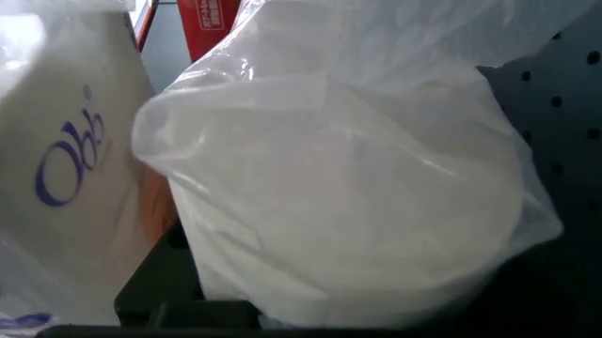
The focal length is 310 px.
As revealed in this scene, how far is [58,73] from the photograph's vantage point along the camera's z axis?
125 millimetres

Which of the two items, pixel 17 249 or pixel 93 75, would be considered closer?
pixel 17 249

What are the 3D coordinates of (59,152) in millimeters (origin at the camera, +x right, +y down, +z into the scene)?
(-95, -7, 124)

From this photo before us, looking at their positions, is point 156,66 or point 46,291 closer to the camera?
point 46,291

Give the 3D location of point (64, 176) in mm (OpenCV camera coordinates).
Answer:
(-95, 3, 127)

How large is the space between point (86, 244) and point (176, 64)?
0.310 m

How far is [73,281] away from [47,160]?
2.29 inches

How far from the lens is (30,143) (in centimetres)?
11.1

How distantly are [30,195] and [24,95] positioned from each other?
0.036 metres

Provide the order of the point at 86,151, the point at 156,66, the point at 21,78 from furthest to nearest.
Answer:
the point at 156,66
the point at 86,151
the point at 21,78

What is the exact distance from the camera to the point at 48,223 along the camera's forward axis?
0.403 ft

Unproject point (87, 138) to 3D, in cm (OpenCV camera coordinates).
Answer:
(-9.5, -1.4, 14.1)

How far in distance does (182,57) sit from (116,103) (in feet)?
0.902

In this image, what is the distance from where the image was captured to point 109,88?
15.8 cm

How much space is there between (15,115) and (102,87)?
0.052 m

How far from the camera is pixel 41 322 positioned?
143mm

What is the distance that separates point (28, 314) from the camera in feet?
0.443

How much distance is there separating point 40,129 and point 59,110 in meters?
0.013

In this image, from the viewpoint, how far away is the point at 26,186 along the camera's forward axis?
111 mm

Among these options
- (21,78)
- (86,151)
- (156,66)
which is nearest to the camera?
(21,78)

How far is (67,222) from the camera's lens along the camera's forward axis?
0.132 metres

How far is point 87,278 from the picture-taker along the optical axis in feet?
0.480
